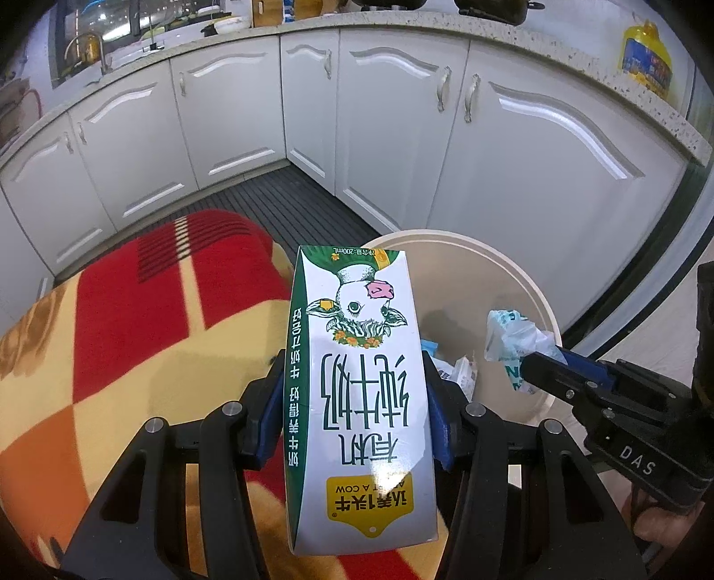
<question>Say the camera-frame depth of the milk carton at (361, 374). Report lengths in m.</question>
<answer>0.085 metres</answer>
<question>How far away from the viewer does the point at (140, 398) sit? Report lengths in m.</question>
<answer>0.124 metres</answer>
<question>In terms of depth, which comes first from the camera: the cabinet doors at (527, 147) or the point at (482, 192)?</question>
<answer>The cabinet doors at (527, 147)</answer>
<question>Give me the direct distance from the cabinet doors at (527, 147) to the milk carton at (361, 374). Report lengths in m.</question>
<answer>0.505 metres</answer>
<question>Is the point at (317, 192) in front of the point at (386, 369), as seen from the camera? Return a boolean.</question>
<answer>False</answer>
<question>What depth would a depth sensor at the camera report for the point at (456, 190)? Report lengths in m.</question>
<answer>0.564 metres</answer>
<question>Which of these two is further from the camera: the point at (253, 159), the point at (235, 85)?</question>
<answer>The point at (253, 159)</answer>
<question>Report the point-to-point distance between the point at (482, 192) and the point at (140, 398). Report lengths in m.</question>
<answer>0.623 metres</answer>
